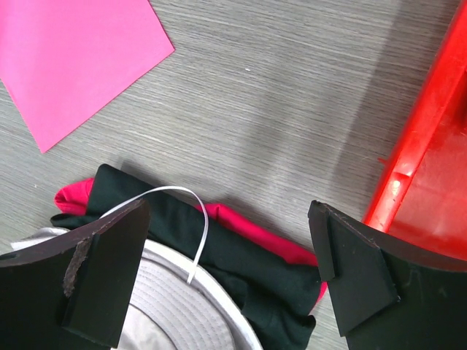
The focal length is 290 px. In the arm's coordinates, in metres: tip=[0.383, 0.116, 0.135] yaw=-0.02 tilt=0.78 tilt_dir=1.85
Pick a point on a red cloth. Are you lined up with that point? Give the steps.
Red cloth: pixel (71, 198)
Going straight down, the gripper lands at: (267, 177)
Error right in the picture ≈ -0.215 m
Error up in the picture ≈ -0.033 m
Picture right, in the arm's axes = (cos(yaw), sin(yaw)) = (cos(-0.02), sin(-0.02)) = (1.000, -0.020)
Picture up, in the arm's axes = (-sin(yaw), cos(yaw)) = (0.020, 1.000)
Move = error right · picture right + error up · picture up = -0.215 · (1.000, -0.020) + (-0.033) · (0.020, 1.000) = (-0.216, -0.029) m
New position = tip + move = (0.383, 0.116) + (-0.216, -0.029) = (0.167, 0.087) m
Length of the move = √((-0.216)² + (-0.029)²) = 0.218 m
Lined up (within 0.02 m)? 0.218 ≥ 0.02, so no
